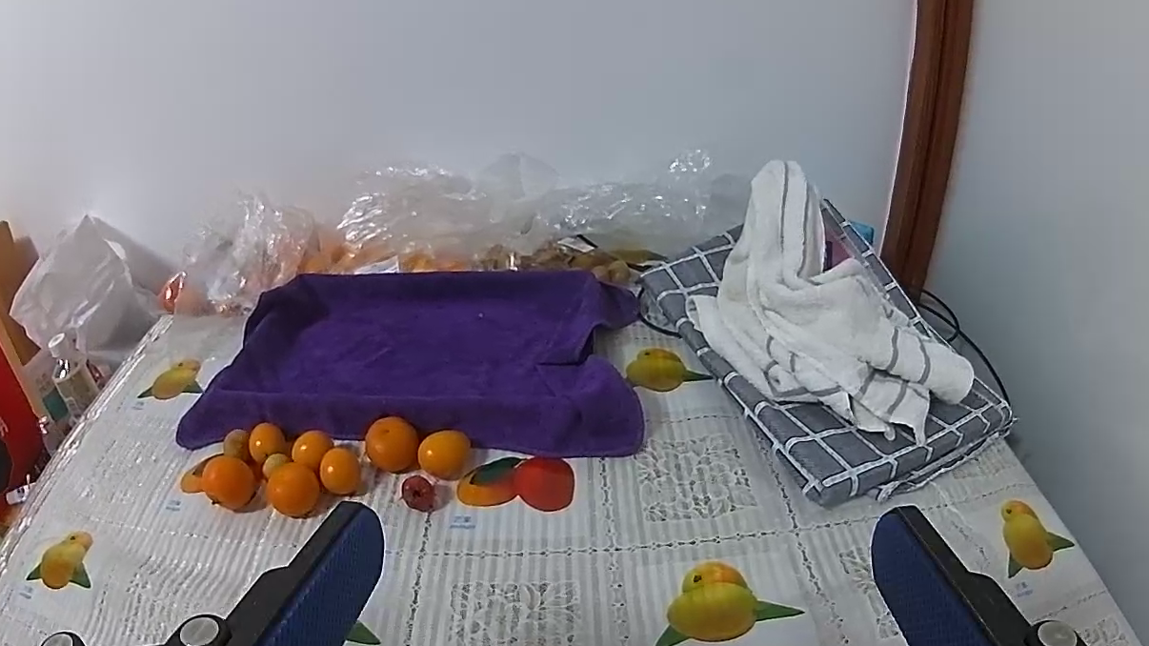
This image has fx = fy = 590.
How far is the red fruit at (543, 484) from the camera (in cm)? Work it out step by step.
Actual size ≈ 4.3 cm
Edge pixels: (514, 484), (574, 484)
Size in the image = 574 − 514 = 60 px
Distance = focal length × actual size / size in the image = 590 × 4.3 / 60 = 42.3 cm
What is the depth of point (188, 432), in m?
0.402
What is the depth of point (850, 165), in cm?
68.0
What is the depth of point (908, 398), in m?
0.414
